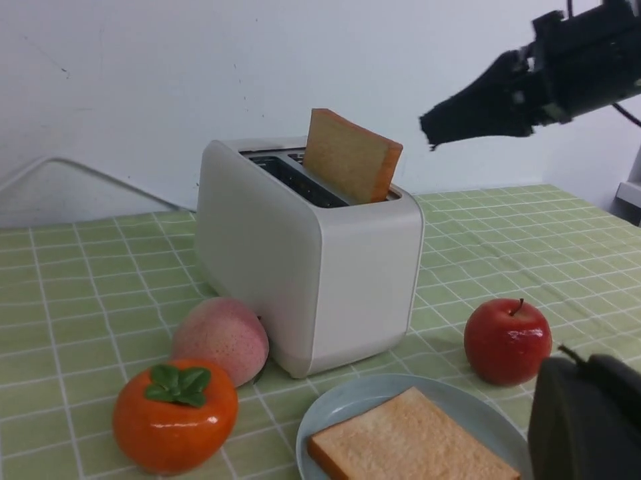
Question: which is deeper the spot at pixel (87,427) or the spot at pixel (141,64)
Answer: the spot at pixel (141,64)

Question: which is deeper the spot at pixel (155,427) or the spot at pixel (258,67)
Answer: the spot at pixel (258,67)

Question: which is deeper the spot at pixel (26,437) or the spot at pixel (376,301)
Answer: the spot at pixel (376,301)

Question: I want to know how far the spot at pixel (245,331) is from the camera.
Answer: around 48.1 cm

